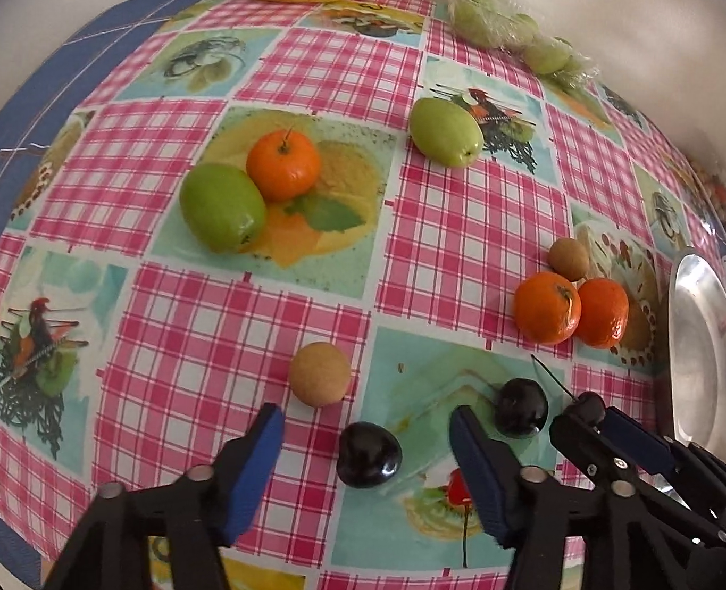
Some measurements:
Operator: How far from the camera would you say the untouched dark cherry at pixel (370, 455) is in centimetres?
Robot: 11.2 cm
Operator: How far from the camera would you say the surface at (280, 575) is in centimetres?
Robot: 10.3 cm
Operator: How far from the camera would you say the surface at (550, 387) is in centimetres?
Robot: 15.3 cm
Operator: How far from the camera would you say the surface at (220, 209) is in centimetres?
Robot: 12.5 cm
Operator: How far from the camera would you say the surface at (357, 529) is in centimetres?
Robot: 11.7 cm
